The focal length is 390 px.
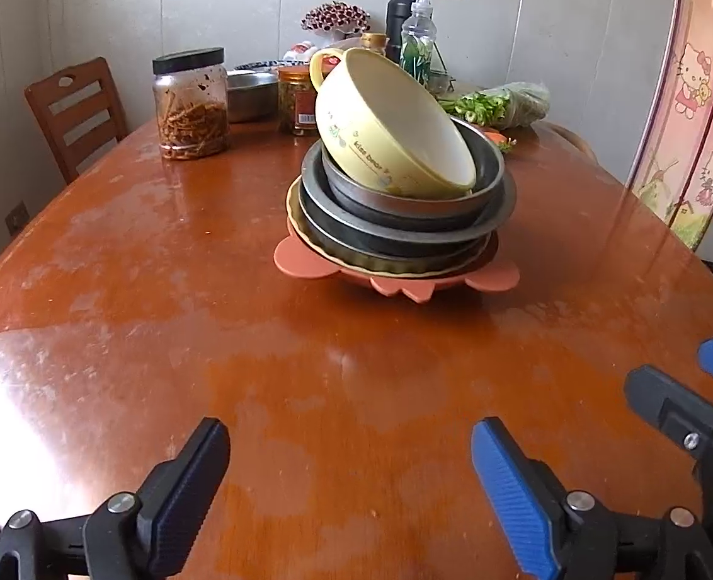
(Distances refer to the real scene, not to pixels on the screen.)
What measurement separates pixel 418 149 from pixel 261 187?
21.6cm

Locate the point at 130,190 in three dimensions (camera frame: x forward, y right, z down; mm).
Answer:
(379, -256, -119)

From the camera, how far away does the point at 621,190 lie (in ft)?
1.696

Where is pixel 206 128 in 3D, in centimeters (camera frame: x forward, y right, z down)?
(43.0, -18.5, -20.4)

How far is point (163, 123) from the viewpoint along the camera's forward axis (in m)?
0.415

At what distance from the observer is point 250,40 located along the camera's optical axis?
103.3 cm

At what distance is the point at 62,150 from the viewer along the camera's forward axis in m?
0.812

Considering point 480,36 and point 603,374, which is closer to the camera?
point 603,374

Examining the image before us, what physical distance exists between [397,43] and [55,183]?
128.3cm

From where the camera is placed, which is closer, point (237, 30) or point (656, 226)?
point (656, 226)

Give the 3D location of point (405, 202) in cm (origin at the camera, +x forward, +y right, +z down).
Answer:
(20.5, 2.7, -4.8)

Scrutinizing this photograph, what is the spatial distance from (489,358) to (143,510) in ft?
0.665

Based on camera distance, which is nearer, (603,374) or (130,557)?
(130,557)

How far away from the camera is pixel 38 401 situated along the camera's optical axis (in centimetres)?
16.7

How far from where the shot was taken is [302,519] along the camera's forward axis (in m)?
0.144

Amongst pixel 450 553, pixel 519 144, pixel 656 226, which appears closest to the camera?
pixel 450 553

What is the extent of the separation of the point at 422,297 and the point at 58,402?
0.742ft

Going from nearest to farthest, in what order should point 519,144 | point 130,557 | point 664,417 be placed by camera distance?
point 130,557
point 664,417
point 519,144

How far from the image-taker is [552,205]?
408 mm

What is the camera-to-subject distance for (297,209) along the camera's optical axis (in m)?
0.268

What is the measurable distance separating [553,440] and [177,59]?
1.665 ft

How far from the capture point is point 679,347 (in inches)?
9.51

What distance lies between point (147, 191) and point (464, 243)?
338 millimetres
